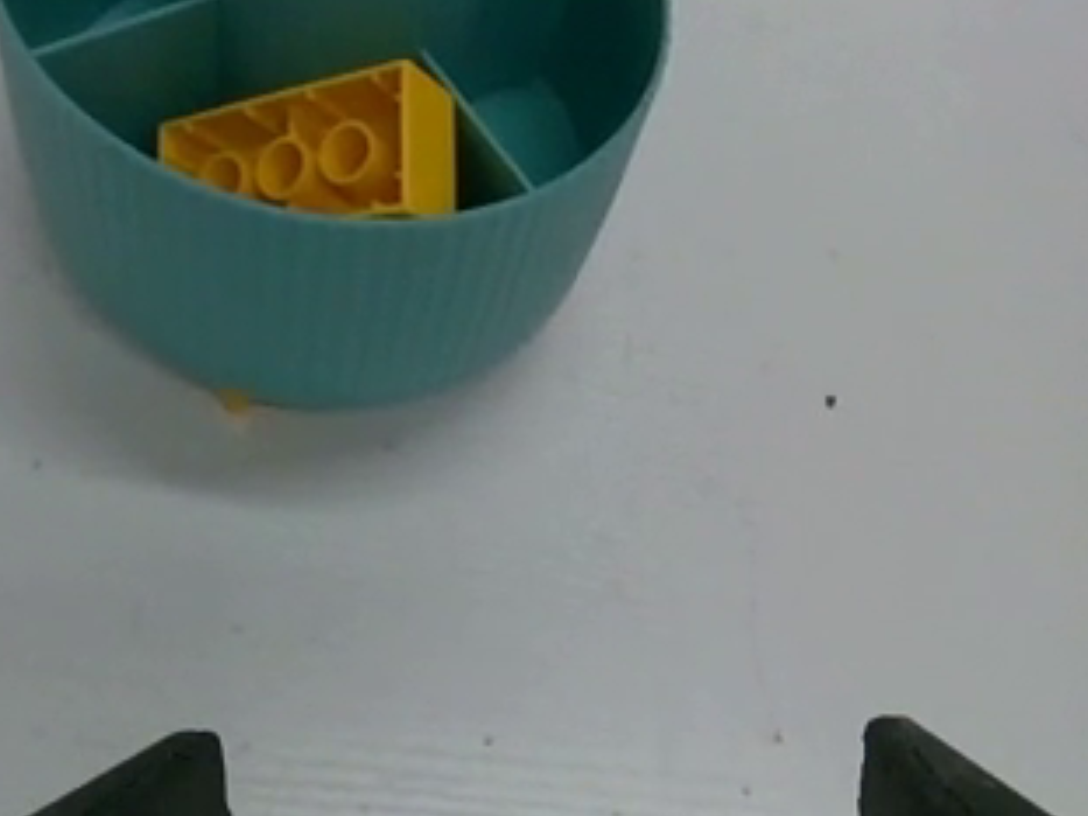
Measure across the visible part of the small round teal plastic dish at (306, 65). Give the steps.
Actual span ≈ 14.7 cm
Edges: (15, 114), (667, 5)
Span in the image = √((667 - 15)² + (114 - 5)²) = 661 px
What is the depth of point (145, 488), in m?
0.340
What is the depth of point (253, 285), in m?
0.287
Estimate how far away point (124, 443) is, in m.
0.344
